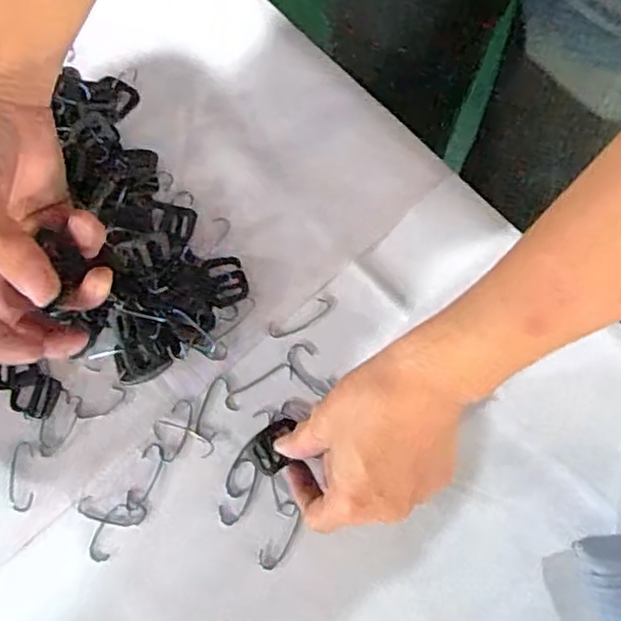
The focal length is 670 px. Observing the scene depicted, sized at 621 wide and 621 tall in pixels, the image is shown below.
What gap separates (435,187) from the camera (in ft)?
1.417

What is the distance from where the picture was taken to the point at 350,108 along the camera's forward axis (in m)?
0.460

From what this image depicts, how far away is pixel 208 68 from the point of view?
463mm

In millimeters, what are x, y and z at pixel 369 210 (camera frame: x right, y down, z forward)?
(38, -65, 435)

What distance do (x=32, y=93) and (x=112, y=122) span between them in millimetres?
138

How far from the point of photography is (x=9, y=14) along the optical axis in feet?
0.939

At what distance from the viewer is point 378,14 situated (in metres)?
0.659

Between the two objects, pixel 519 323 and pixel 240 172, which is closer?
pixel 519 323

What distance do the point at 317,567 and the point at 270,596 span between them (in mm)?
30

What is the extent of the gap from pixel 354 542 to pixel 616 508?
0.487 ft

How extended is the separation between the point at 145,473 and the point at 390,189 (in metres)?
0.234

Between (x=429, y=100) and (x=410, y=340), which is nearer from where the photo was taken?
(x=410, y=340)

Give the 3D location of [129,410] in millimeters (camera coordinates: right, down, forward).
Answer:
(-108, 60, 400)

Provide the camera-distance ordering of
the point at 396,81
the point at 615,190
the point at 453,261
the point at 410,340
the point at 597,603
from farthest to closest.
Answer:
the point at 396,81 → the point at 453,261 → the point at 597,603 → the point at 410,340 → the point at 615,190

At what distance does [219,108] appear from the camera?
18.06 inches

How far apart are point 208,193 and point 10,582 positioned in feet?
0.858

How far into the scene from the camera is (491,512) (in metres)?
0.374

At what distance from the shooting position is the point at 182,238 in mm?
427

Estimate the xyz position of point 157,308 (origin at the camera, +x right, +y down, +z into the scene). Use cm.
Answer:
(-9.3, -0.1, 40.8)

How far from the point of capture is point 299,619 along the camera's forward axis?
0.364 m

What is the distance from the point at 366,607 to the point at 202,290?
0.206 m

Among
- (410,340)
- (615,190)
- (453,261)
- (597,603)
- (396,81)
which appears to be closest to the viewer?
(615,190)
